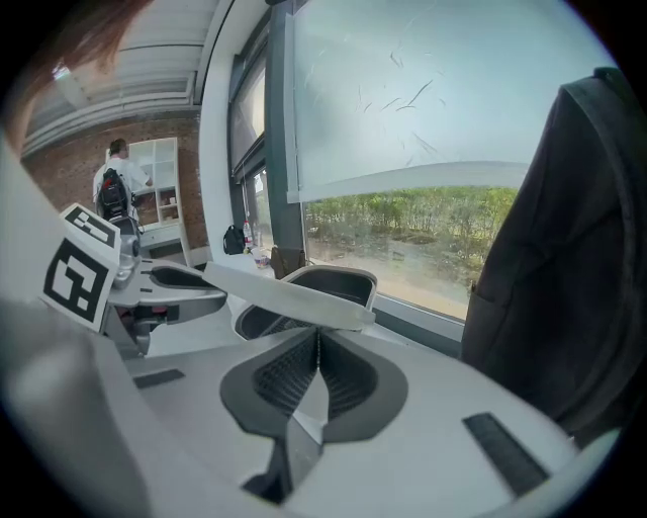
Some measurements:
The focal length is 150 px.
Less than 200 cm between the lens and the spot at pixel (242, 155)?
Yep

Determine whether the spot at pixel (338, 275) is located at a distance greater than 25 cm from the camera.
Yep

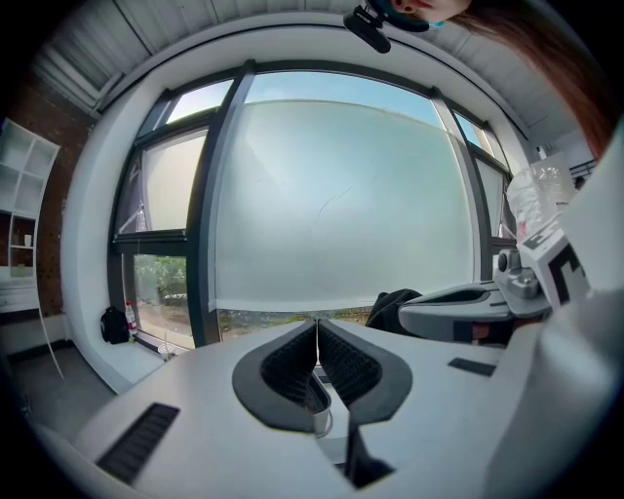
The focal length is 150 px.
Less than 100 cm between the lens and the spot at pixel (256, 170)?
Yep

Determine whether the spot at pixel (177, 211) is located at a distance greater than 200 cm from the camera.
Nope

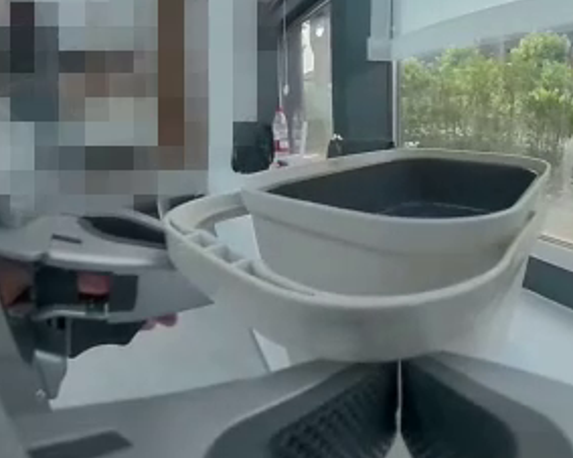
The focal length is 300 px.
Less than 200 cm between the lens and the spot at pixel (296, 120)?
Yep

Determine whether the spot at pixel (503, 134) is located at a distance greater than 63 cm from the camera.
Nope

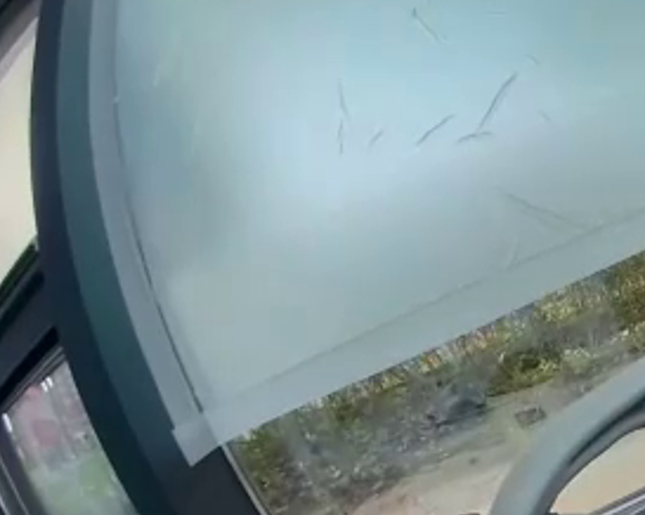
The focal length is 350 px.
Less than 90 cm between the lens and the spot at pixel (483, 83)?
Yep

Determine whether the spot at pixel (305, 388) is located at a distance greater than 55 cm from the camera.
Nope

